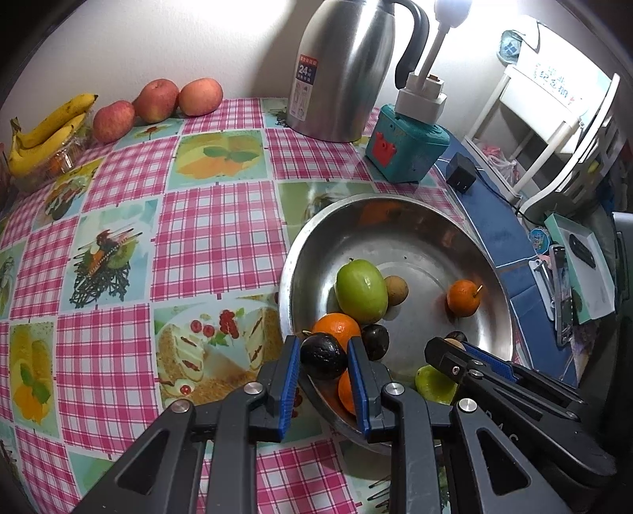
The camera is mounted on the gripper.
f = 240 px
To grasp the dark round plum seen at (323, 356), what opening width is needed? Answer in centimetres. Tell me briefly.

Close to 1.8 centimetres.

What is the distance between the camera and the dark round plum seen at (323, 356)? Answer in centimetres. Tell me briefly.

About 11.0 centimetres from the camera.

